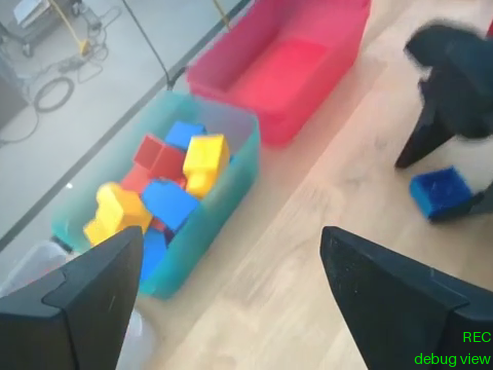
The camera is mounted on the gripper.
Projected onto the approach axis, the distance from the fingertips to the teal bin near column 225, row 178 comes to 16.8 centimeters.
